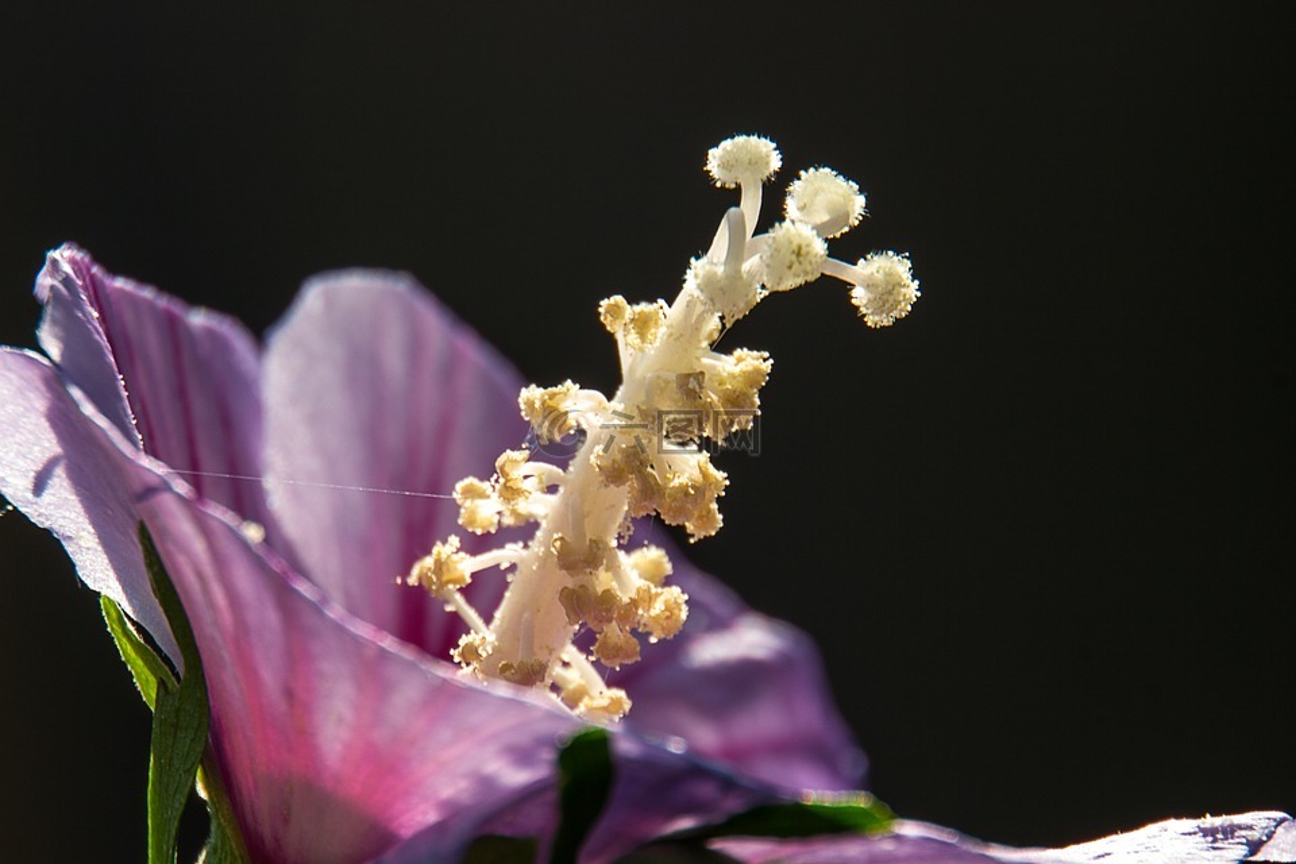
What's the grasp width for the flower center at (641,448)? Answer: 1 centimeter
